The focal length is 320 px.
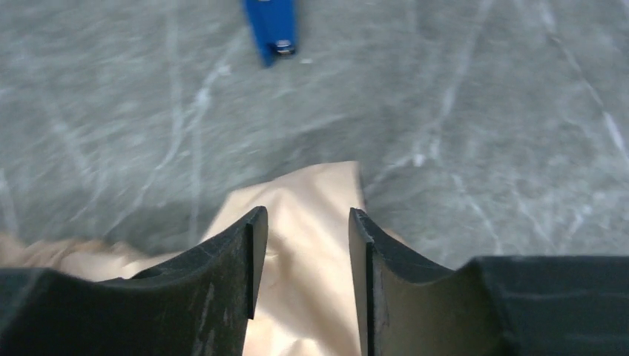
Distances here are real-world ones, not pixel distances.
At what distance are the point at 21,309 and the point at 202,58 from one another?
0.31m

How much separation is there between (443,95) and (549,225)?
0.463 ft

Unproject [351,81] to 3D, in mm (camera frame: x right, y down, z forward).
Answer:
(28, -84, 287)

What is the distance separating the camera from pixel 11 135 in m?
0.33

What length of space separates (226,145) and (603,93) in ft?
1.07

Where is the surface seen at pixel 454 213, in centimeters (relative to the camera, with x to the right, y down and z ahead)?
(11.5, 3.2, 27.6)

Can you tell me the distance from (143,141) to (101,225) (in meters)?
0.09

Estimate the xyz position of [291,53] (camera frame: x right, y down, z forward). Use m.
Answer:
(-0.026, -0.109, 0.284)

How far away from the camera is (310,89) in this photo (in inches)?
11.47

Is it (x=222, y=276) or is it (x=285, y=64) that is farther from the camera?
(x=285, y=64)

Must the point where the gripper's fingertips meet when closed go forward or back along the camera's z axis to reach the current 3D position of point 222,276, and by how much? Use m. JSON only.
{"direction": "back", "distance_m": 0.065}

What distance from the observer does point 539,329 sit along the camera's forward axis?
0.03m

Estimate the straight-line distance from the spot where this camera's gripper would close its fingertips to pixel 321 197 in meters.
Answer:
0.07

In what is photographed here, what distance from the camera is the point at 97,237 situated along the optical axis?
0.31 metres

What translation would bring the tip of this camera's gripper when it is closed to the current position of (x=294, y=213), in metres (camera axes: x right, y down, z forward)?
(-0.011, 0.005, 0.060)

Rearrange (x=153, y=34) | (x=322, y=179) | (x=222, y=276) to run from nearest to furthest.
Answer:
(x=222, y=276), (x=322, y=179), (x=153, y=34)

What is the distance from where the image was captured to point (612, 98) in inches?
10.39

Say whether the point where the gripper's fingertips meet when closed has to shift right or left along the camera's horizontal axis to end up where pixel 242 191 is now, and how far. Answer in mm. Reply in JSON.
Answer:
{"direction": "left", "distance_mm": 48}

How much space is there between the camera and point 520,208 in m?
0.27

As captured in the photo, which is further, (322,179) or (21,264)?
(21,264)

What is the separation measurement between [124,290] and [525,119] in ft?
1.02

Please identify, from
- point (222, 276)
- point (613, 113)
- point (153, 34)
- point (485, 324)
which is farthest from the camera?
point (153, 34)

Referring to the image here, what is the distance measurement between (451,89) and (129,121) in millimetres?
302

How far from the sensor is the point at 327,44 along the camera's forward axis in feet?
0.95

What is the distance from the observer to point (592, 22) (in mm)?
266

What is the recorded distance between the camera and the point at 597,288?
33mm

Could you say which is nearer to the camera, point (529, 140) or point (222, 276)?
point (222, 276)
